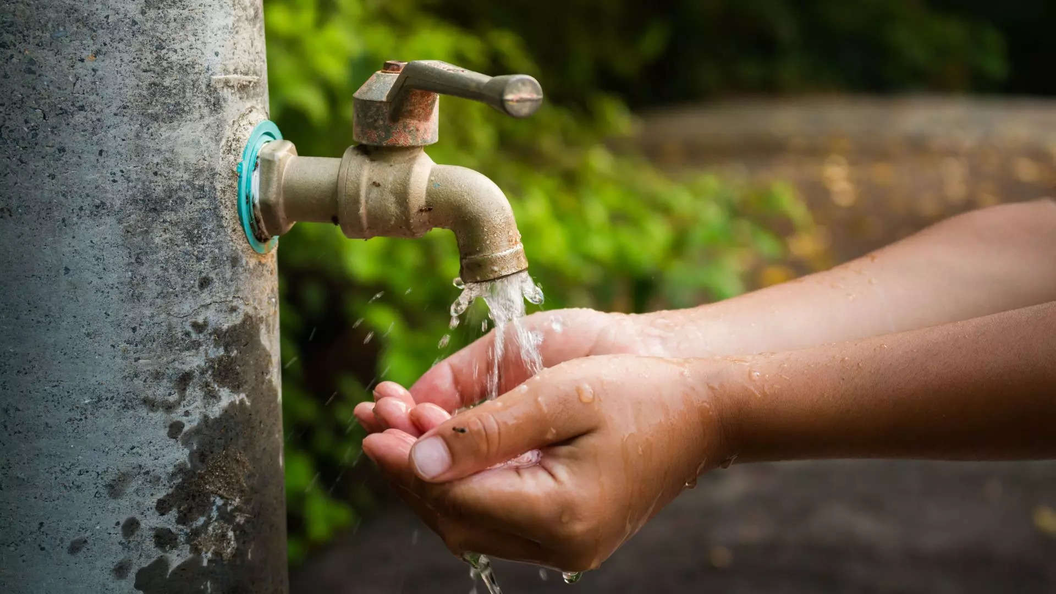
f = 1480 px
Camera-to-tap lever range in cm? Answer: 54.4 cm
how far away is the point at (792,333) from the camera in this shot
Use cm. Answer: 72.9 cm
Which of the point at (870,286) and the point at (991,437) is at the greater distance from the camera? Answer: the point at (870,286)
How far does the camera sit from the tap body at (401,170) in cm? Answer: 58.5 cm
How far apart are the tap lever at (466,88) and the tap body at (401,170) in real space, point to point in cm? Answer: 5.6 cm
Estimate depth: the teal rubber gasket. Use cm. Answer: 56.6 cm
Find the depth of the point at (97,17). Use cm. Answer: 52.3 cm
